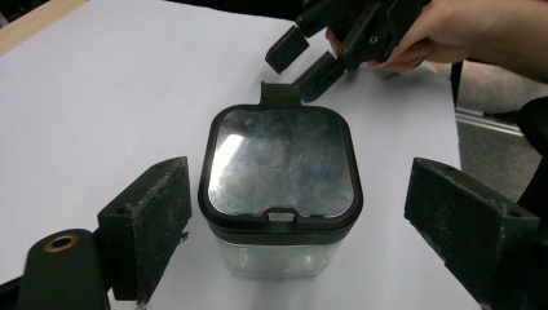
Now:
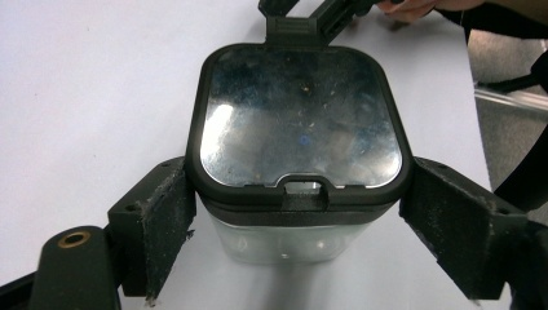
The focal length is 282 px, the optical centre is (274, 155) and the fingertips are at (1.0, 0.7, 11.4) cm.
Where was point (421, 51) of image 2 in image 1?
[410, 98]
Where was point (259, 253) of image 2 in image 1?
[253, 268]
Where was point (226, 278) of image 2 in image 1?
[227, 290]
